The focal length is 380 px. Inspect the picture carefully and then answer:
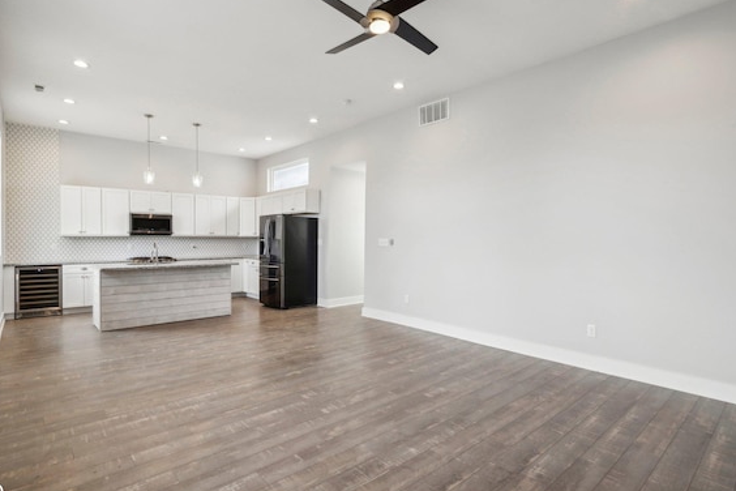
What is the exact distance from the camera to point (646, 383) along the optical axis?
3.42 m

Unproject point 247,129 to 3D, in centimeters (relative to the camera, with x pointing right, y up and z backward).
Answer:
(-210, 201, -664)

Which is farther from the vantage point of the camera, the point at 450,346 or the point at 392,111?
the point at 392,111

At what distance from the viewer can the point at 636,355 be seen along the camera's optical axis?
11.5 ft

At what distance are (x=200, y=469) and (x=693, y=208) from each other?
161 inches

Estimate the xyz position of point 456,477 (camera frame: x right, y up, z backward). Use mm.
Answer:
(462, -1217, -2037)

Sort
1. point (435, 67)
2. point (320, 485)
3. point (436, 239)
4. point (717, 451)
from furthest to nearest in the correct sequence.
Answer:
point (436, 239) > point (435, 67) > point (717, 451) > point (320, 485)

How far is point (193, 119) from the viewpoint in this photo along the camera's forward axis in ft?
19.9

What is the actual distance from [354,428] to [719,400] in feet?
9.67

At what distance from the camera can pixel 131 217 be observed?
7.02 m

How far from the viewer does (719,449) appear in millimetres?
2350

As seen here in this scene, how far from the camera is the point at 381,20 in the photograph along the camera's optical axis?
2.68 m

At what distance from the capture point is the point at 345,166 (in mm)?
6740

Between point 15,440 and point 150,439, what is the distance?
2.65 ft

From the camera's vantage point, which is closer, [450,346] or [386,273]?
[450,346]

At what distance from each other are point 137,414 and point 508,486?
2.45 metres

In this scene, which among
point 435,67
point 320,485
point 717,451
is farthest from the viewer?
point 435,67

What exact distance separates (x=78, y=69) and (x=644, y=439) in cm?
619

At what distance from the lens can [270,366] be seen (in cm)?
374

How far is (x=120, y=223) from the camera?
22.9 ft

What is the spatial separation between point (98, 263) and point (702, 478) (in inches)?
325

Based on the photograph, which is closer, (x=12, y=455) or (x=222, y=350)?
(x=12, y=455)

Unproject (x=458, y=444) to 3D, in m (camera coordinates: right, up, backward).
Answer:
(0.55, -1.21, -2.35)
